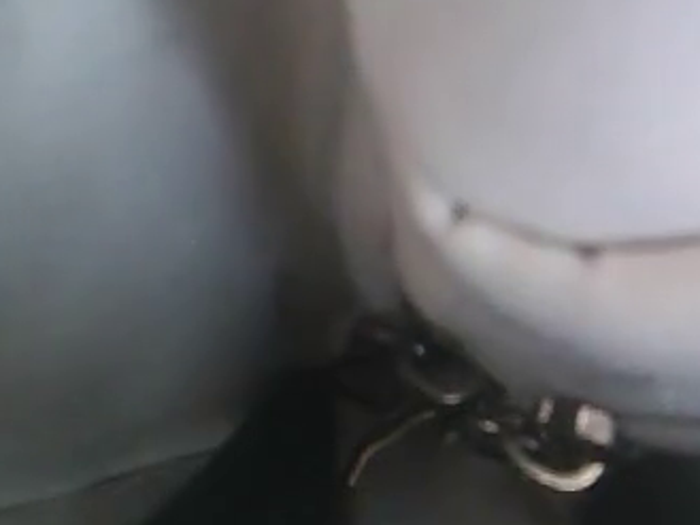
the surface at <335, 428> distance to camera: 10.4 centimeters
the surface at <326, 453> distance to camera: 9.9 centimeters
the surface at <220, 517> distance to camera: 8.7 centimeters
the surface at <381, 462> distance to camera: 11.0 centimeters
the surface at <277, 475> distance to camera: 9.4 centimeters
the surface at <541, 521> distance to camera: 11.0 centimeters
